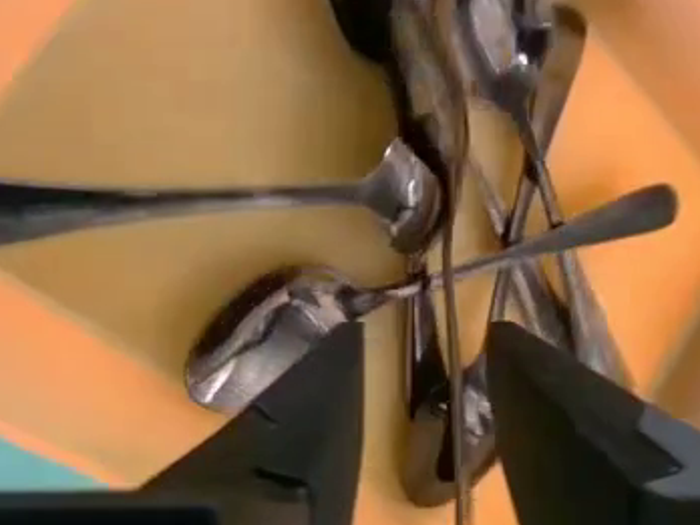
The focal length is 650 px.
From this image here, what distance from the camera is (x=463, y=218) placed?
0.207 m

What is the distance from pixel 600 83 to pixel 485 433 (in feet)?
0.412

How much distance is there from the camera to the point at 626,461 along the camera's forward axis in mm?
64

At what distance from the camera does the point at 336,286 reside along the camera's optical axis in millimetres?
189

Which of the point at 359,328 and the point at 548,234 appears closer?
the point at 359,328

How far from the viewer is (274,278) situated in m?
0.185

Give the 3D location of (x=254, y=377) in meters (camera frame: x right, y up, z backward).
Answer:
(-0.025, -0.031, -0.178)

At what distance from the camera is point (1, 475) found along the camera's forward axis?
17.0cm

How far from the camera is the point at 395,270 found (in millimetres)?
202

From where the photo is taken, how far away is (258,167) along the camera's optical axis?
183 millimetres

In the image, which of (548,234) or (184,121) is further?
(548,234)

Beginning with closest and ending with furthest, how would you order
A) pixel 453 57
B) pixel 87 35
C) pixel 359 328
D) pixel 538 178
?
pixel 359 328
pixel 87 35
pixel 453 57
pixel 538 178

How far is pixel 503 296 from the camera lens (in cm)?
21.5

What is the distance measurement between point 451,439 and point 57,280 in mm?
126

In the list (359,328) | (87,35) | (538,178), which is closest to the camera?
(359,328)

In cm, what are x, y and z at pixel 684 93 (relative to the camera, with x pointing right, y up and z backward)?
(11.6, 5.8, -22.0)

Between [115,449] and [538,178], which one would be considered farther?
[538,178]

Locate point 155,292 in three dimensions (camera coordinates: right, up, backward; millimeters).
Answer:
(-51, -8, -178)

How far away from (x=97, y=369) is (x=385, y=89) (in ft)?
0.364

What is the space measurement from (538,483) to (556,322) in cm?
14.9

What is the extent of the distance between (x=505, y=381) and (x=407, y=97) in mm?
105

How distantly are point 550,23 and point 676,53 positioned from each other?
4.3 cm

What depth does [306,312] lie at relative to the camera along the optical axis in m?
0.181
